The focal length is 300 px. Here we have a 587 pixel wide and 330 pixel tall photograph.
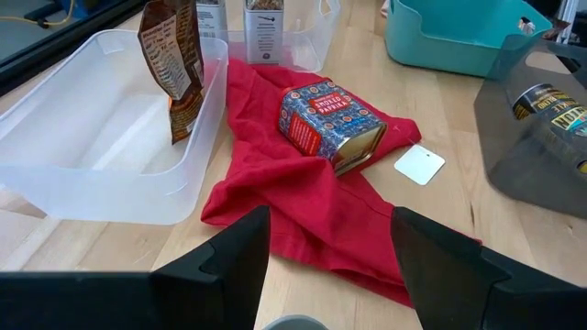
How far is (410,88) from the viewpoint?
0.399 meters

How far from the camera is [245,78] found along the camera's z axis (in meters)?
0.298

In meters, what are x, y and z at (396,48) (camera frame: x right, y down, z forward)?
(0.146, -0.174, 0.428)

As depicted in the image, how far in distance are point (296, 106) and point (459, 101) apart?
25.3cm

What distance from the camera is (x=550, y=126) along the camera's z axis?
9.07 inches

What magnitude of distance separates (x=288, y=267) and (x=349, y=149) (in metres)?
0.105

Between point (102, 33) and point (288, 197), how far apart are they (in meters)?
0.247

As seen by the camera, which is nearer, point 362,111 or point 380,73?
point 362,111

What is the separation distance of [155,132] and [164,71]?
0.265ft

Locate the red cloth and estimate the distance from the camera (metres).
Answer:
[303,196], 0.214 metres

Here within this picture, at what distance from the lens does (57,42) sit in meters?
0.359

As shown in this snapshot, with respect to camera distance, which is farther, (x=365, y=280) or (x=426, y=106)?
(x=426, y=106)

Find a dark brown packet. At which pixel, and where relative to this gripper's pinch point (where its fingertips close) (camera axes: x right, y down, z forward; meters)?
(175, 64), offset (-0.113, -0.107, 0.142)

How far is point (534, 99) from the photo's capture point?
32.5 centimetres

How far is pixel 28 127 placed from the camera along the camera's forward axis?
0.219 metres

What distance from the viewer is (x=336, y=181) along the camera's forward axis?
0.687 feet

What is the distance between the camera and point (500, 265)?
63 mm

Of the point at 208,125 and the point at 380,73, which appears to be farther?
the point at 380,73

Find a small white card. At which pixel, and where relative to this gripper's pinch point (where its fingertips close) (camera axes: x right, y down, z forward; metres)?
(419, 165), offset (0.114, -0.022, 0.187)

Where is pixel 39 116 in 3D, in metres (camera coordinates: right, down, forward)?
(-0.199, -0.040, 0.228)
